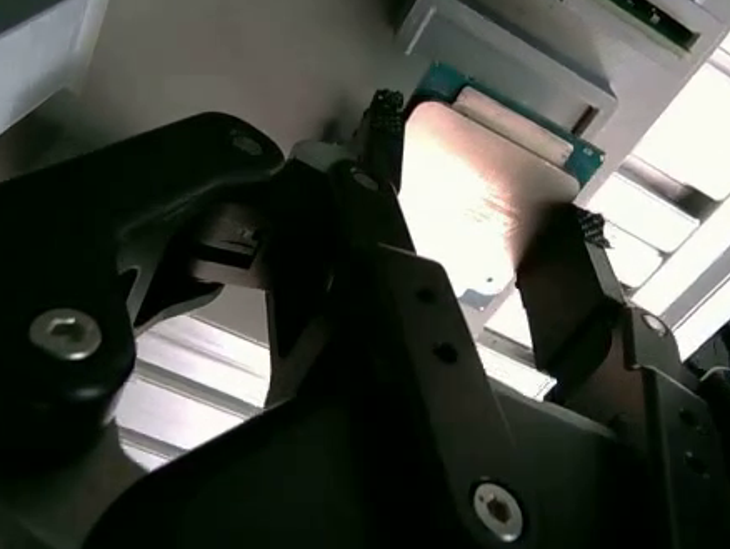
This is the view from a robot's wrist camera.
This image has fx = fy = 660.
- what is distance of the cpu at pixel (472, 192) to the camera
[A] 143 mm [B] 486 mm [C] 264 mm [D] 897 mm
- A
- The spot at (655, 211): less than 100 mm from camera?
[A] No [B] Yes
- A
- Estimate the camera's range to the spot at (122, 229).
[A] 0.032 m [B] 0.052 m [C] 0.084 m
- C
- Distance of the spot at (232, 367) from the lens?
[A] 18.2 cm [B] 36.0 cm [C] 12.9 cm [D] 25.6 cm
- D
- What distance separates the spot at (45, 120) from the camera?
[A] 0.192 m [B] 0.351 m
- A
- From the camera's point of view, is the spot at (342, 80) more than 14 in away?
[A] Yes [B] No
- B
